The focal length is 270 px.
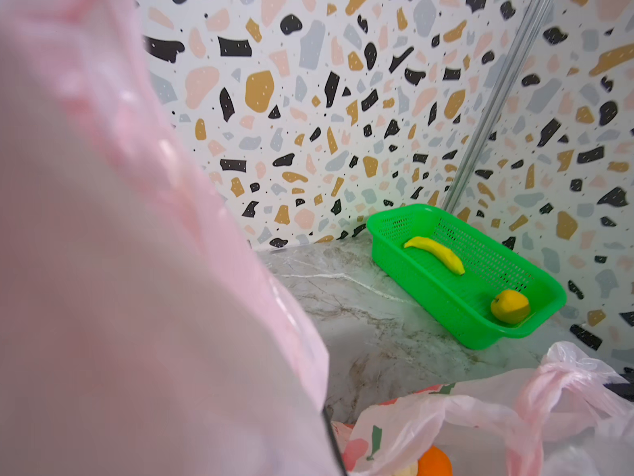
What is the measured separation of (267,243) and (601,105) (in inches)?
29.73

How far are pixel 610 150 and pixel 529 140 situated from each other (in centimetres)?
15.0

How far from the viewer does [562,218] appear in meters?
0.65

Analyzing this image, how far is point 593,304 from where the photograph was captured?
0.62 metres

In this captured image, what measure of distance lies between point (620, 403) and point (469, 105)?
2.321 feet

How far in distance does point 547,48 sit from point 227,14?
70.2 centimetres

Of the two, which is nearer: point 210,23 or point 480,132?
point 210,23

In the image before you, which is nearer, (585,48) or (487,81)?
(585,48)

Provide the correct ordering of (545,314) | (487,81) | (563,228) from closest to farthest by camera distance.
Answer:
(545,314)
(563,228)
(487,81)

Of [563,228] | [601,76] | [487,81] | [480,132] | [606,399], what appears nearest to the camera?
[606,399]

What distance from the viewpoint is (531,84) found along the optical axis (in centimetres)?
68.2

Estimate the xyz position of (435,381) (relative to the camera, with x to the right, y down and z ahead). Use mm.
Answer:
(199, 228, 458)

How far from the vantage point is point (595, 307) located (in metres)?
0.62

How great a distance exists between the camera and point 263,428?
0.06 meters

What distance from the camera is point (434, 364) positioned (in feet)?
1.58

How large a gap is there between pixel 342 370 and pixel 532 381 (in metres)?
0.29

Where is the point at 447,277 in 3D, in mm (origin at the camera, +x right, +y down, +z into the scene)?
(317, 92, 674)

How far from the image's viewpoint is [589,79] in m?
0.59

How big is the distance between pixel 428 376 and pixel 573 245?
480mm

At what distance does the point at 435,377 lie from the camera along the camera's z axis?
0.46 meters

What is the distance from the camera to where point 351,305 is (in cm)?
55.9

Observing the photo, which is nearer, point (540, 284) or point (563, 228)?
point (540, 284)

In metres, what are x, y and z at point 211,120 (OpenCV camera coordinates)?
(-0.186, -0.192, 0.473)
